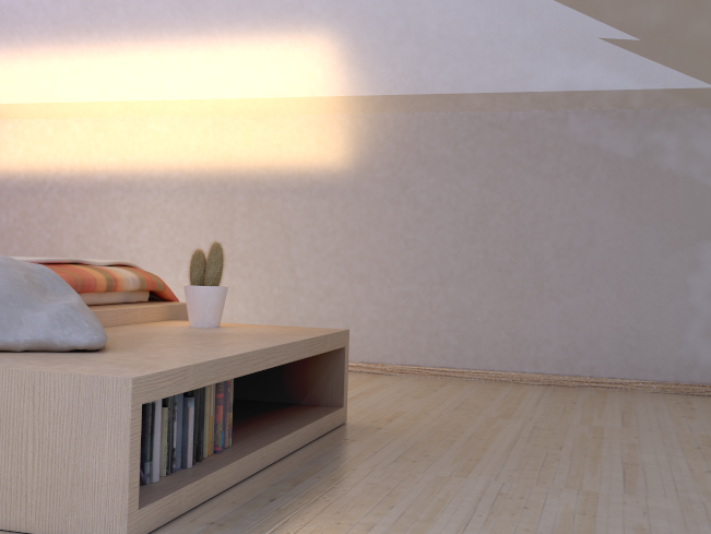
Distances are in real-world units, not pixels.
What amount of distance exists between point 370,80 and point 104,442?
3.01m

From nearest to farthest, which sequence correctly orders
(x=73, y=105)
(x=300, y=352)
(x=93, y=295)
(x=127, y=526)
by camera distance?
(x=127, y=526), (x=300, y=352), (x=93, y=295), (x=73, y=105)

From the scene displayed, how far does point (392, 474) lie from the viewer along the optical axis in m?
2.44

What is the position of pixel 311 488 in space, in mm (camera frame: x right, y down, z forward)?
(-102, 513, 2256)

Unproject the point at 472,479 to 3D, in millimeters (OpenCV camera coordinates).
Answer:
(287, 524, 2417)

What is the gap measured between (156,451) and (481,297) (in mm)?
2667

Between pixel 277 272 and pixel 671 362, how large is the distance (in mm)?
1843

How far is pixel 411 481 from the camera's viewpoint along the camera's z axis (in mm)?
2378

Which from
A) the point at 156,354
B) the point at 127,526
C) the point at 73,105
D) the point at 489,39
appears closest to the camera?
the point at 127,526

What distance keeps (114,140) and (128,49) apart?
53 centimetres

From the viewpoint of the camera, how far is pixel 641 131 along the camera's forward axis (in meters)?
4.30

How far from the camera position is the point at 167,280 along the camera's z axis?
488cm

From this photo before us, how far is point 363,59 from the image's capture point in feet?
14.5

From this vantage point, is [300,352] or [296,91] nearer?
[300,352]

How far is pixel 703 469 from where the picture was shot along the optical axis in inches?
105

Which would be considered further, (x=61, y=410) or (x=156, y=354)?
(x=156, y=354)

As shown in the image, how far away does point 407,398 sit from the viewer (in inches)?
151

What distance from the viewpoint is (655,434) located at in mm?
3205

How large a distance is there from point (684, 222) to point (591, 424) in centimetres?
131

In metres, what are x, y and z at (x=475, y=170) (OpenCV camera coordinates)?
(0.55, -0.44, 4.48)

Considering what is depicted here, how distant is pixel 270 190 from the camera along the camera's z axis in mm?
4740

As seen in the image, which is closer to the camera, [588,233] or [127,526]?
[127,526]

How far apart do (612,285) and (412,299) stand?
35.3 inches
